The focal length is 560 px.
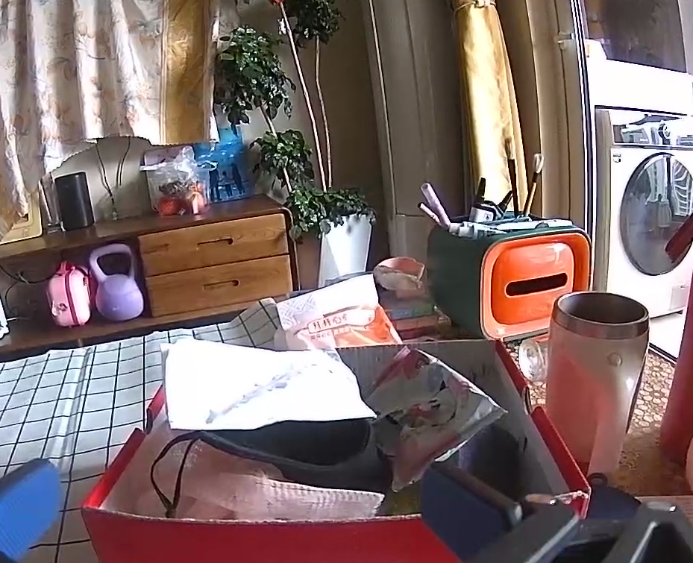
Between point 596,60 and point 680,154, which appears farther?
point 680,154

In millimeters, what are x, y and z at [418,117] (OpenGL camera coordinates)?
(255, 551, -1815)

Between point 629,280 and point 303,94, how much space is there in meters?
1.374

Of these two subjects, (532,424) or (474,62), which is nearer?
(532,424)

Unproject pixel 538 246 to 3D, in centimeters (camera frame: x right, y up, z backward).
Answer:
(23.3, 4.5, -64.6)

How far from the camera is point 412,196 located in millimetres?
1925

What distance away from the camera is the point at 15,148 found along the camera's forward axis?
5.508ft

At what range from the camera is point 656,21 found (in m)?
1.935

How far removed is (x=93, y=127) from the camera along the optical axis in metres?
1.747

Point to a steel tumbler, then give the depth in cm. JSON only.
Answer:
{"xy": [597, 373], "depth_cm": 38.7}

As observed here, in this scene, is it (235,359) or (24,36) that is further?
(24,36)

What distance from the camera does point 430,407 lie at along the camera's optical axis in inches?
13.69

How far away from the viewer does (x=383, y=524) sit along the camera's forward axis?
0.246 m

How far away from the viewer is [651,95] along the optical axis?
1791mm

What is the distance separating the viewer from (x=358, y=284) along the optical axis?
2.056ft

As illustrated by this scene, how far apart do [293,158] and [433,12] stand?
0.715 metres

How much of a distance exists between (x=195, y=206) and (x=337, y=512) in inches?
67.82

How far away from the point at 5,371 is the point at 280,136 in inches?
55.60
